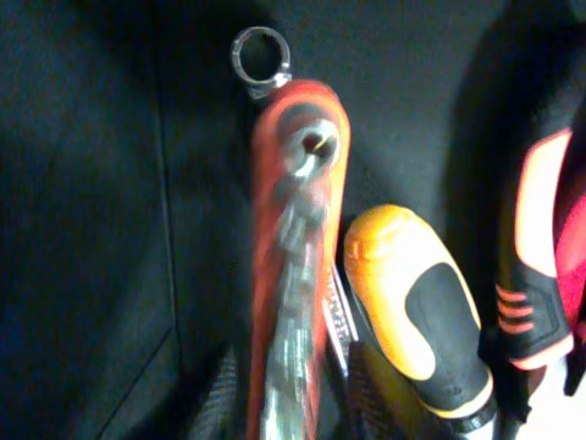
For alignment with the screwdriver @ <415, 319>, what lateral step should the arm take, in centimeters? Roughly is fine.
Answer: Right: 3 cm
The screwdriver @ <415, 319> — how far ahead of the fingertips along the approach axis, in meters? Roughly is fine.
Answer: 0.01 m
